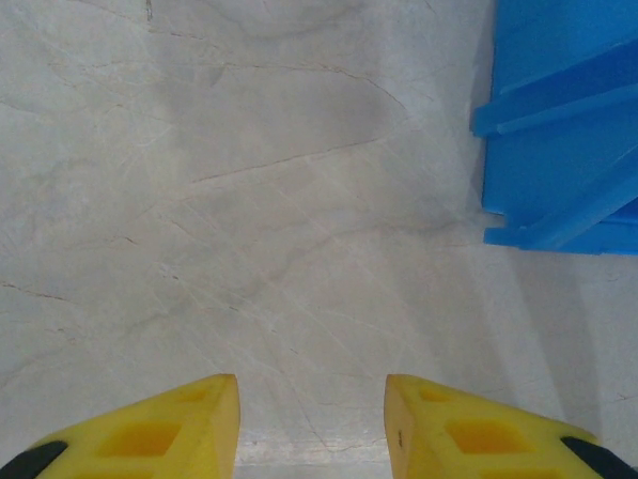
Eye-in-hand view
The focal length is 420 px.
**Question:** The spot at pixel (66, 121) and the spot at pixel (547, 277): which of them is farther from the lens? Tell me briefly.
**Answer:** The spot at pixel (547, 277) is deeper.

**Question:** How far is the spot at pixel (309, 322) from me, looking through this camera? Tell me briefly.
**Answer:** About 8.7 in from the camera.

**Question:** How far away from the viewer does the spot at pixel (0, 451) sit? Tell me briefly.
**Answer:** Looks like 7.3 in.

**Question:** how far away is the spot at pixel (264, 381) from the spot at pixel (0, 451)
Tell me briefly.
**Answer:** Approximately 4.8 in.

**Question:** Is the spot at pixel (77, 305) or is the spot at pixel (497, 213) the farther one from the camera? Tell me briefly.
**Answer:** My answer is the spot at pixel (497, 213).

